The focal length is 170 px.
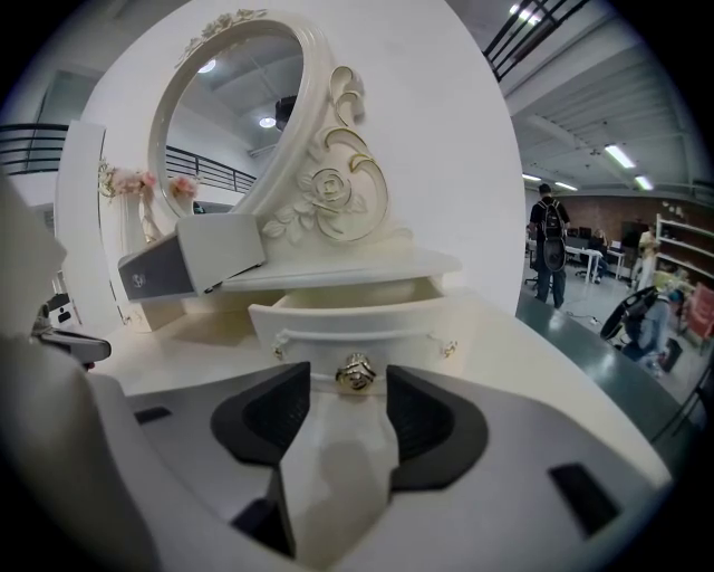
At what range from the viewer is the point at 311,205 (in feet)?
0.80

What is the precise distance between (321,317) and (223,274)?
155mm

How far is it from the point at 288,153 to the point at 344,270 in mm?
220

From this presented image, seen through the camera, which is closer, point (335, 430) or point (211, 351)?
point (335, 430)

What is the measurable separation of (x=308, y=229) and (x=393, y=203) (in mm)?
139

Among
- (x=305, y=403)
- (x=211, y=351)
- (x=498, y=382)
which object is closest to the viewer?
(x=305, y=403)

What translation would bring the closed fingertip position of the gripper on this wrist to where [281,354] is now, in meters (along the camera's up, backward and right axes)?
(0.001, -0.009, -0.045)

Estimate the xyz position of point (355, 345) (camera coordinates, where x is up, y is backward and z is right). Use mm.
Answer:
(-38, -102, 2)

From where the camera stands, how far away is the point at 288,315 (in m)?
0.11

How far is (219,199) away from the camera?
10.510 feet

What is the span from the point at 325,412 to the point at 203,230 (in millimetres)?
215

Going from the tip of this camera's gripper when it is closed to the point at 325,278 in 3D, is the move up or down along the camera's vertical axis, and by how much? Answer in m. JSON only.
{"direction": "up", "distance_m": 0.059}

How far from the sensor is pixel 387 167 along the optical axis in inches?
8.67

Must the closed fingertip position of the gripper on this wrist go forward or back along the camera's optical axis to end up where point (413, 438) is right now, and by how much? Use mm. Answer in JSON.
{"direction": "back", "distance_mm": 47}

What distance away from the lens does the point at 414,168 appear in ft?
0.73

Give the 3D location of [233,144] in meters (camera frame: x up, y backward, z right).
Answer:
(3.456, -2.902, -2.899)

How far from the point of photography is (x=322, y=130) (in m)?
0.20

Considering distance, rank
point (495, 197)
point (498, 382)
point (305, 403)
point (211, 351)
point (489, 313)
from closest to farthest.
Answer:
point (305, 403) < point (498, 382) < point (211, 351) < point (489, 313) < point (495, 197)

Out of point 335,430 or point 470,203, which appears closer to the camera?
point 335,430

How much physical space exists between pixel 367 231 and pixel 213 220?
206 mm

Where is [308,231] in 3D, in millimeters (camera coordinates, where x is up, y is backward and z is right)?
(86, -260, -70)

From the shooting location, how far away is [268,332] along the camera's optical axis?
117 mm

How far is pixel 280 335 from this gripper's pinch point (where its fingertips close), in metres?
0.05

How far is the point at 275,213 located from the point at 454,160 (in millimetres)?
313

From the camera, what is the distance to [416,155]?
21.6cm

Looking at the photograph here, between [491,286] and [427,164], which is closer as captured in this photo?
[427,164]

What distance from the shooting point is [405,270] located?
0.434 feet
